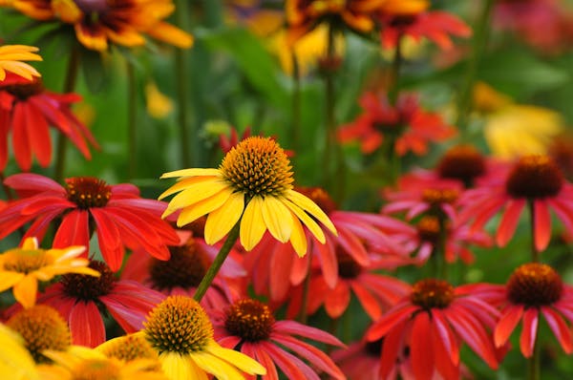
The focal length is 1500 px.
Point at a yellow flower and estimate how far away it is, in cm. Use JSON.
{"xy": [247, 198], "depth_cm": 67.9}
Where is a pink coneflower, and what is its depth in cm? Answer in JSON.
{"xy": [97, 301], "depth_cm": 69.7}
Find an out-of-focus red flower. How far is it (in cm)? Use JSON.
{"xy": [395, 125], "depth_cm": 107.4}
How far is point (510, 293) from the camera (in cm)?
79.9
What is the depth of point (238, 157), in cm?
68.6
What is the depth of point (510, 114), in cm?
159.7
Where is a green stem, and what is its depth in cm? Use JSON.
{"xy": [61, 136], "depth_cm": 89.1}
